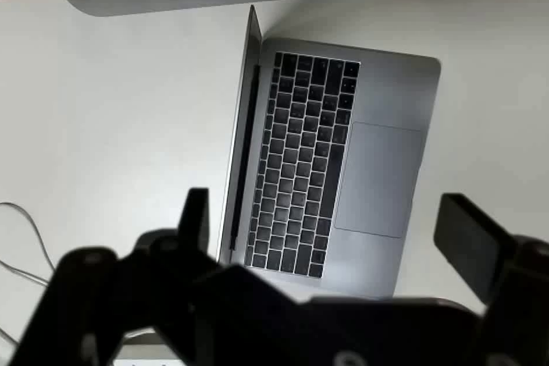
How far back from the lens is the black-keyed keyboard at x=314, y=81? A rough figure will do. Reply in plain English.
Approximately 519 millimeters.
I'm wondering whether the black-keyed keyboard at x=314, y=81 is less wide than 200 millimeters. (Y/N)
Y
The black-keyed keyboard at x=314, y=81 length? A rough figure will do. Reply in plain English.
I make the black-keyed keyboard at x=314, y=81 about 277 millimeters.
